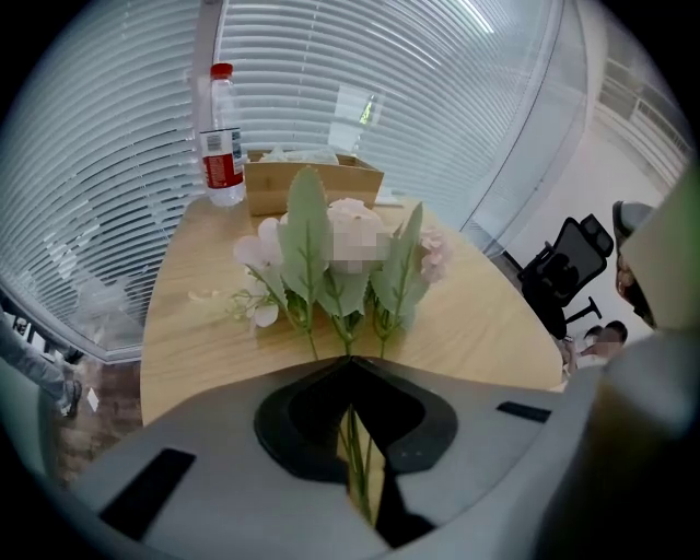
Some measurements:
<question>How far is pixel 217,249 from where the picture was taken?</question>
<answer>about 0.173 m</answer>
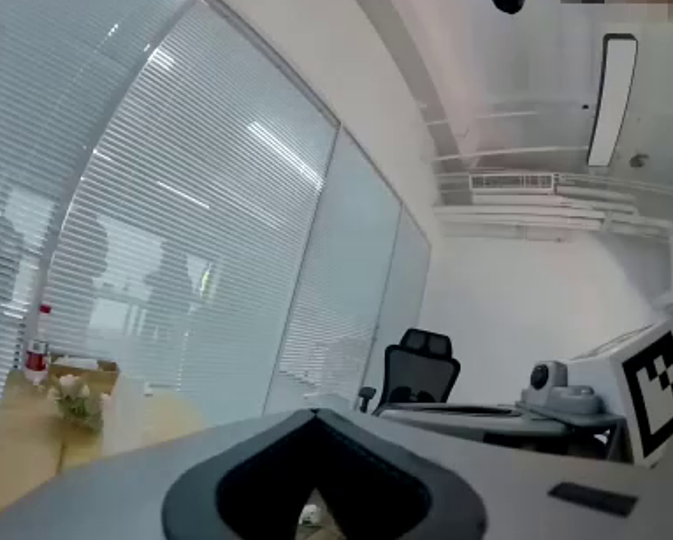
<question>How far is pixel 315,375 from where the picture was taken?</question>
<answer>about 1.576 m</answer>
